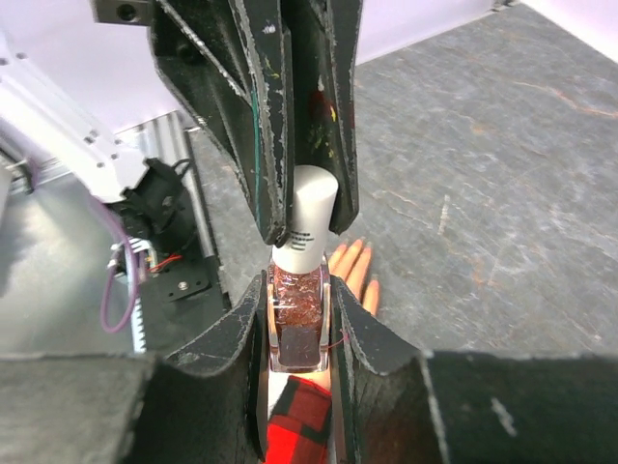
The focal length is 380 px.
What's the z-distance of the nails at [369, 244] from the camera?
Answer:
around 51.2 cm
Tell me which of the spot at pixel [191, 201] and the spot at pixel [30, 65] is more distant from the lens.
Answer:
the spot at pixel [191, 201]
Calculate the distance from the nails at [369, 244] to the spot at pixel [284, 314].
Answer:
around 40.6 cm
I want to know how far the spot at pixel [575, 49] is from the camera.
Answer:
around 64.3 cm
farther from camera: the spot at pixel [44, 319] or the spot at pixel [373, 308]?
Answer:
the spot at pixel [44, 319]
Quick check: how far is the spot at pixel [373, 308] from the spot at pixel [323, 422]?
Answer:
around 13.7 cm
